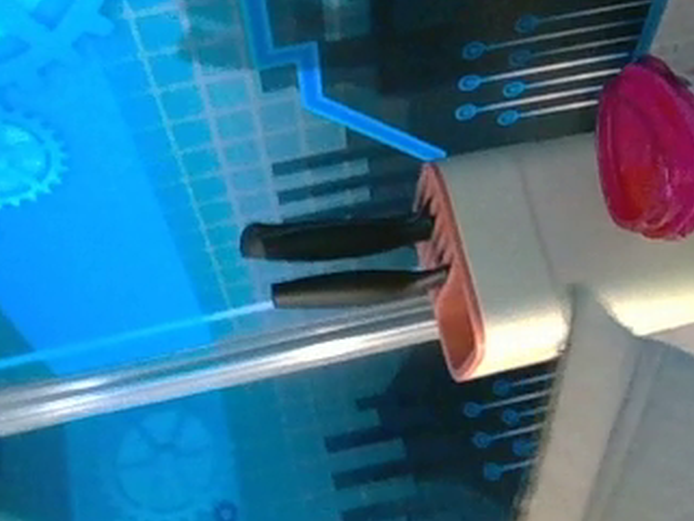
Estimate the real-world distance between the point at 372,424 and the point at 383,323.
A) 56.2 centimetres
B) 12.0 centimetres
C) 25.9 centimetres
D) 5.5 centimetres
B

I want to know how far the point at 372,424 is from the camera.
A) 96.5 centimetres
B) 156.7 centimetres
A

Quick one: depth of the point at 145,29?
A) 85.3 centimetres
B) 126.2 centimetres
C) 57.7 centimetres
D) 39.1 centimetres
C

